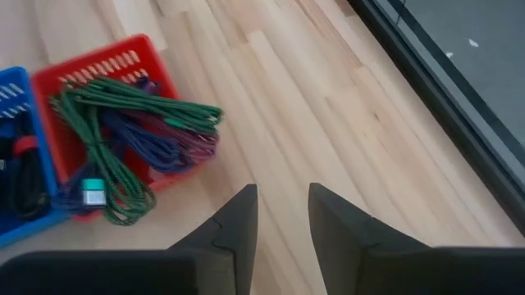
### How far is the red basket seen at x=125, y=61 in front of your fingers, counting only the gripper's forward direction? Answer in a sentence.
The red basket seen at x=125, y=61 is 193 millimetres ahead.

### You're looking through the wrist camera. How would you move to aim straight at the blue basket seen at x=17, y=102? Answer in a sentence.
Jog 254 millimetres left and 7 millimetres up.

### The blue basket seen at x=17, y=102: how far in front of the fingers, along the direction the hand points? Tell me briefly.
Roughly 168 millimetres.

### What's the horizontal offset of the red basket seen at x=125, y=61 from the tool tip in this view? Tell me briefly.
151 millimetres left, roughly.

